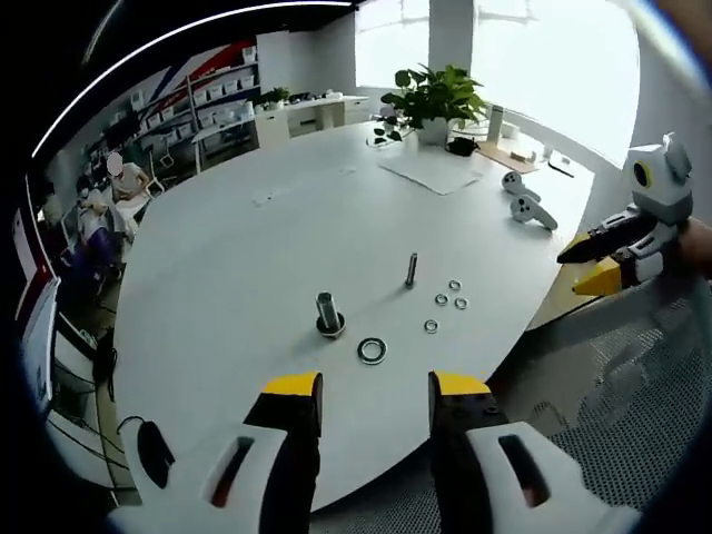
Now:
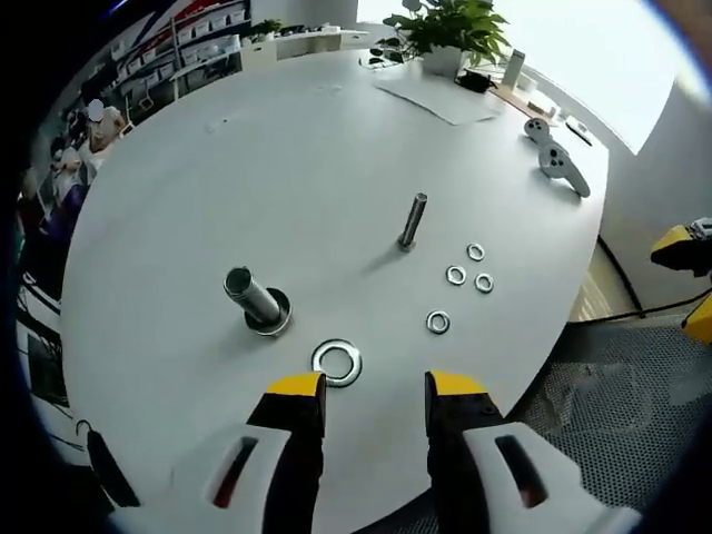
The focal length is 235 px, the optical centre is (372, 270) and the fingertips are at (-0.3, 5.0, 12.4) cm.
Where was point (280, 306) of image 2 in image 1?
[338, 318]
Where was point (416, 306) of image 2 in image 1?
[417, 318]
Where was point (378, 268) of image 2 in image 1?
[391, 298]
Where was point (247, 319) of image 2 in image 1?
[318, 326]
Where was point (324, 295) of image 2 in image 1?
[362, 315]
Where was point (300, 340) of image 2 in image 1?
[351, 340]
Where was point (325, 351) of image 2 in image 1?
[366, 344]
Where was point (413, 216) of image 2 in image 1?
[411, 267]
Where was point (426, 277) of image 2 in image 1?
[422, 301]
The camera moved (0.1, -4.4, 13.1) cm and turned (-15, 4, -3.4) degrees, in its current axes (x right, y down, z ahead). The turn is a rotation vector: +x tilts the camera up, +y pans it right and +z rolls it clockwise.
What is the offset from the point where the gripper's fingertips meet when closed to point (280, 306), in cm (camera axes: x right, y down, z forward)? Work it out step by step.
In image 1: (338, 318)
Lens distortion: small
Corrected for the turn = (338, 318) rotated by (15, -4, 3.4) degrees = (321, 253)
Disparity in y = 253 - 306 = -53 px
Pixels from centre = 253 - 270 = -17 px
Depth = (focal length * move down - pixels from centre * move ahead) / disparity = (235 * (-4.4) - (-17) * 13.1) / (-53) = (-1034 - (-222.7)) / (-53) = -811.3 / (-53) = 15.3 cm
Right of the camera ~ -6.3 cm
Down from the camera ~ 2.5 cm
Offset = (right, down, depth) - fingertips = (-6.3, 2.5, 15.3) - (-0.3, 5.0, 12.4) = (-6.0, -2.5, 2.9) cm
Would the fingertips close on that exact spot? no
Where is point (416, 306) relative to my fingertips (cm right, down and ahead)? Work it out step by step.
In image 1: (417, 318)
Lens distortion: small
Corrected for the turn = (417, 318) rotated by (15, -4, 3.4) degrees = (398, 258)
Disparity in y = 258 - 306 = -48 px
Pixels from centre = 258 - 270 = -12 px
Depth = (focal length * move down - pixels from centre * move ahead) / disparity = (235 * (-4.4) - (-12) * 13.1) / (-48) = (-1034 - (-157.2)) / (-48) = -876.8 / (-48) = 18.3 cm
Right of the camera = (x - centre x) * depth / focal length = (416 - 372) * 18.3 / 235 = 3.4 cm
Down from the camera = (y - centre y) * depth / focal length = (306 - 270) * 18.3 / 235 = 2.8 cm
Offset = (right, down, depth) - fingertips = (3.4, 2.8, 18.3) - (-0.3, 5.0, 12.4) = (3.7, -2.2, 5.9) cm
Would the fingertips close on that exact spot? no
